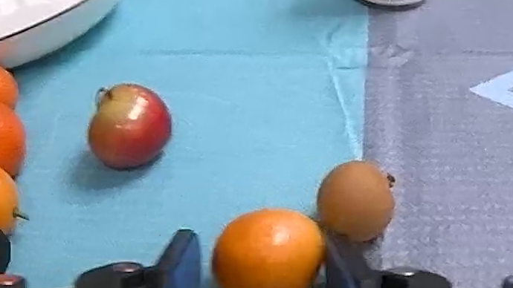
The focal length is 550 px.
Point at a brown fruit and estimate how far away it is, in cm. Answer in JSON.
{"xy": [357, 200], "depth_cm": 16.9}
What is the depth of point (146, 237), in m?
0.19
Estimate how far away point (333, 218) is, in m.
0.17
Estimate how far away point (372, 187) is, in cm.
17.0
